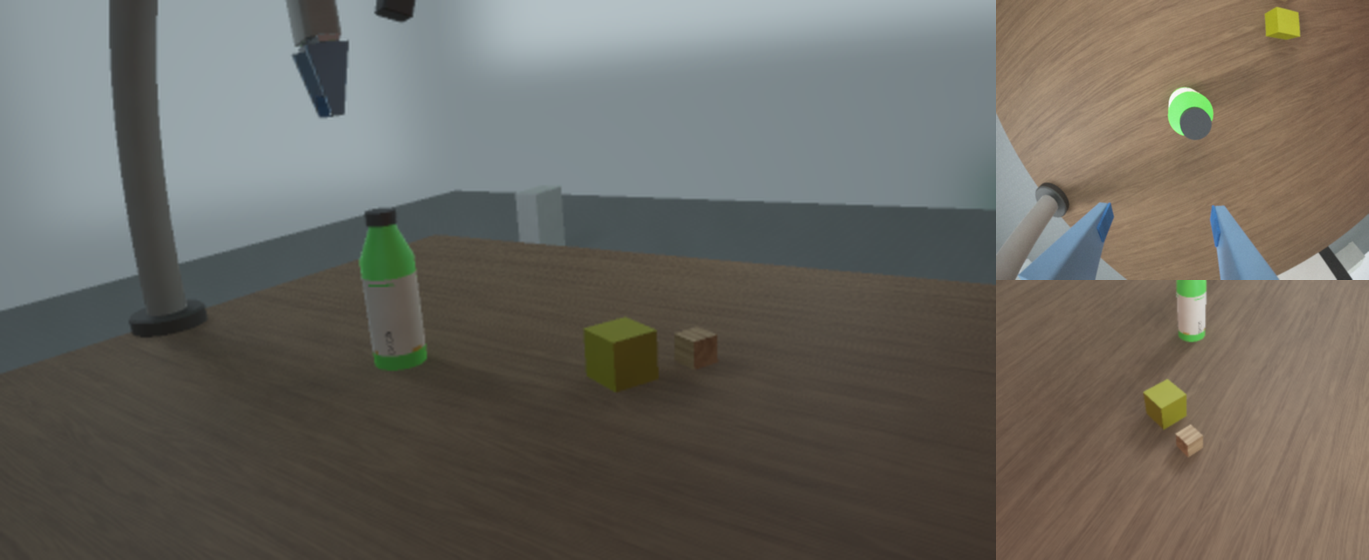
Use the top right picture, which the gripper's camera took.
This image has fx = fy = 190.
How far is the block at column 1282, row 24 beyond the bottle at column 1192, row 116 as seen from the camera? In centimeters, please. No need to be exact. I'd say 7 cm.
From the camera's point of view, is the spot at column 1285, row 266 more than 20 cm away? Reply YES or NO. YES
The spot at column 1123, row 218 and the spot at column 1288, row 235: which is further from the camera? the spot at column 1288, row 235
